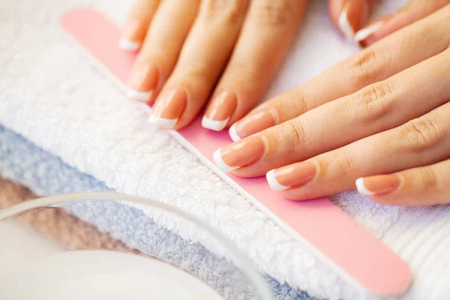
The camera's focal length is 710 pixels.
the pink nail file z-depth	27.7 centimetres
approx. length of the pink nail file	16.8 centimetres
